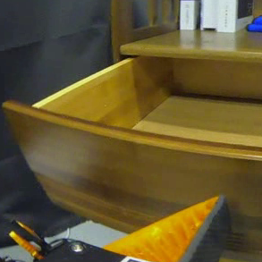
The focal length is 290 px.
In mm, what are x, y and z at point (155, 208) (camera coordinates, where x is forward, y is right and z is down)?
(204, 12, 61)

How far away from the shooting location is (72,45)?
985 mm

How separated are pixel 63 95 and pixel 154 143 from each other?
6.38 inches

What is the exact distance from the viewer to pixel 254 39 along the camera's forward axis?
1.271ft

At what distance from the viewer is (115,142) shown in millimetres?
191

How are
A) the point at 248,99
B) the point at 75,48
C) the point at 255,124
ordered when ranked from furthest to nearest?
the point at 75,48 → the point at 248,99 → the point at 255,124

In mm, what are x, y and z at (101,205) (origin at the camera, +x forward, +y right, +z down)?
(241, -31, 70)

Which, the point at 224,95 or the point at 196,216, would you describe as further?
the point at 224,95

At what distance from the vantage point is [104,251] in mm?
104

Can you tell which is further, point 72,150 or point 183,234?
point 72,150

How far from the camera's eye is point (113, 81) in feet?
1.217

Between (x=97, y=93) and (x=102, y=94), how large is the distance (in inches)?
0.40

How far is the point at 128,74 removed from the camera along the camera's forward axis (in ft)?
1.292

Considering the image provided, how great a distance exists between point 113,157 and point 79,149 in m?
0.033

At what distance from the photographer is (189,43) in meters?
0.395

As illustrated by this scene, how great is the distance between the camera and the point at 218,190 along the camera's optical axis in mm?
164

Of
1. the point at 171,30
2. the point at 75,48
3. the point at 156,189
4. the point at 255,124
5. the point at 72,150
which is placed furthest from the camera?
the point at 75,48

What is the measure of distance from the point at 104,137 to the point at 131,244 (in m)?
0.091

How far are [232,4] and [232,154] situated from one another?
1.367ft

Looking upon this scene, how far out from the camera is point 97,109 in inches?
14.01

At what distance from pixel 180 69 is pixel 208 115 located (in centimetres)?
11.1

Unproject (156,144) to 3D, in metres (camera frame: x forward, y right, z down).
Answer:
(0.173, 0.015, 0.008)

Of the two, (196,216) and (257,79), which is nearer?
(196,216)
